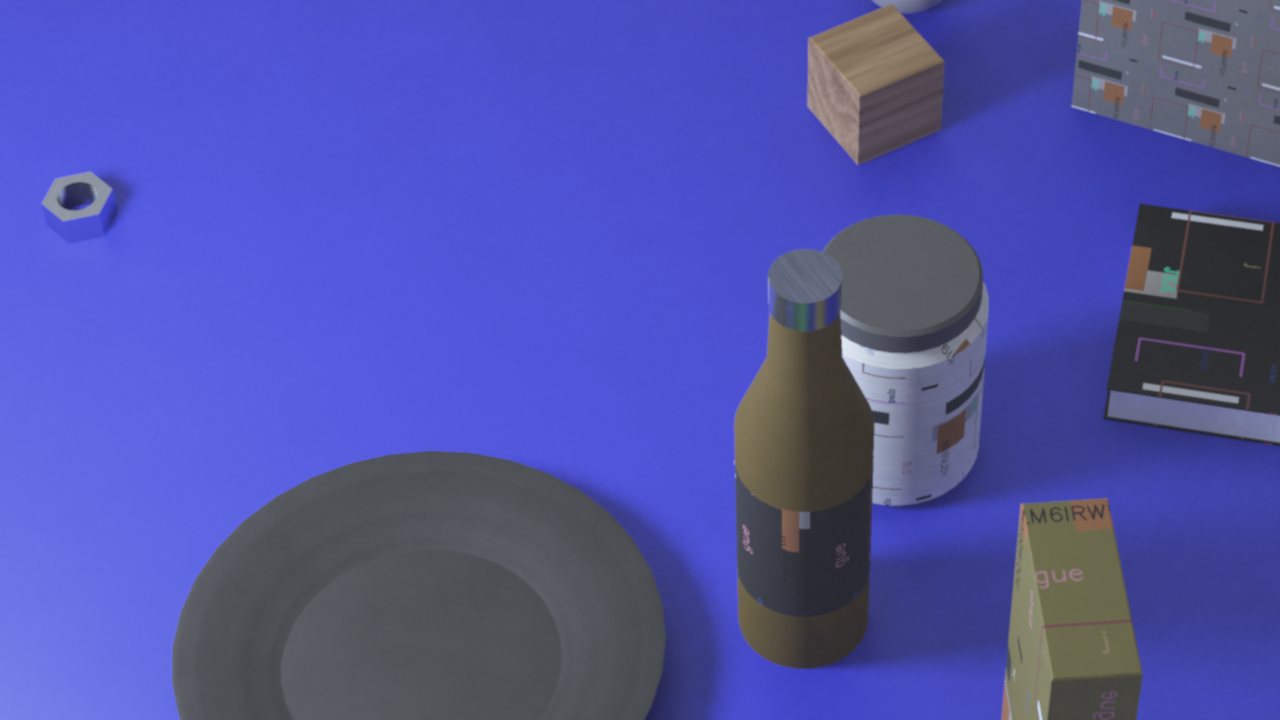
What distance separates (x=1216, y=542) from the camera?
4.734 ft

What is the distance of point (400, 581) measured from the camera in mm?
1440

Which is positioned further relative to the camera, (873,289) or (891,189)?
(891,189)

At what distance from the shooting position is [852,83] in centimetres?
158.1

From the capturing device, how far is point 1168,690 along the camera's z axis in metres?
1.389

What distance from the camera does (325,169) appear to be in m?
1.626

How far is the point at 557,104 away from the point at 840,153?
155mm

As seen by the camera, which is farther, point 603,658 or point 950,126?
point 950,126

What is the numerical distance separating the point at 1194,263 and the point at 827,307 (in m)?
0.346

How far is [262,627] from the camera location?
55.92 inches

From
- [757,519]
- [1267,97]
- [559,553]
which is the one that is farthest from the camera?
[1267,97]

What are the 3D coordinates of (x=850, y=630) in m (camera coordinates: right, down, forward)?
(0.095, 0.122, 1.395)

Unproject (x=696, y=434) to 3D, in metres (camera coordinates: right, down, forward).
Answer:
(0.027, 0.036, 1.498)

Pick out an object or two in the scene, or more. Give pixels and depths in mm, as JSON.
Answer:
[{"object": "cube", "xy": [875, 84], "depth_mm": 1580}, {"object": "nut", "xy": [75, 196], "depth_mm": 1610}]

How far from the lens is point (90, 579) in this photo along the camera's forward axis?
1453 mm

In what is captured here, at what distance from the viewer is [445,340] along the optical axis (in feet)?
5.065

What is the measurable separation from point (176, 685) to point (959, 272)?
1.307 feet

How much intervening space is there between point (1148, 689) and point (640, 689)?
0.229m
